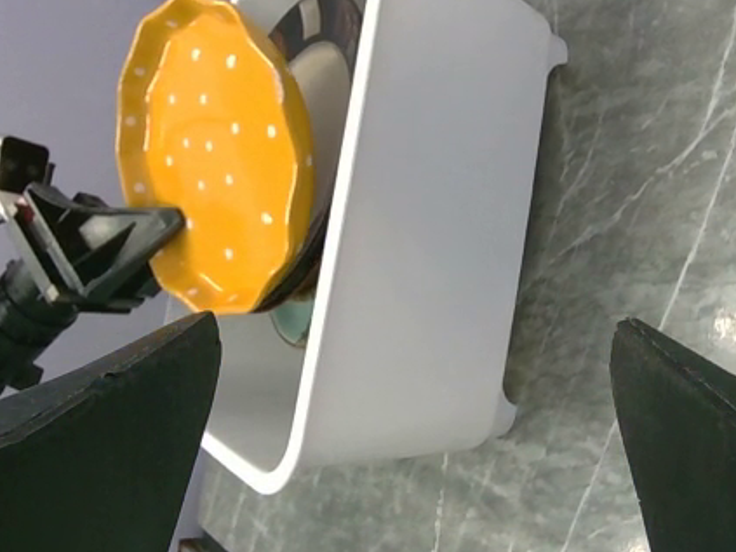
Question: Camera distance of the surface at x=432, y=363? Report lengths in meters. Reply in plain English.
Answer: Along the camera's viewing axis, the surface at x=432, y=363 is 0.395 m out.

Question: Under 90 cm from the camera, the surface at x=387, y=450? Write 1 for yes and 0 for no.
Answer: 1

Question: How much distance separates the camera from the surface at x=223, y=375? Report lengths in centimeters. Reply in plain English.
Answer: The estimated depth of the surface at x=223, y=375 from the camera is 56.7 cm.

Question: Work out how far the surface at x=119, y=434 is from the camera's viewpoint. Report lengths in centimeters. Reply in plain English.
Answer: Seen from the camera, the surface at x=119, y=434 lies at a depth of 10.8 cm.

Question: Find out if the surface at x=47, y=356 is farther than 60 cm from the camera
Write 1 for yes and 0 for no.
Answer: 1

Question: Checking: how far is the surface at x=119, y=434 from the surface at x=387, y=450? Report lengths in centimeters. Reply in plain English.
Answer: The estimated distance from the surface at x=387, y=450 to the surface at x=119, y=434 is 29.6 cm.

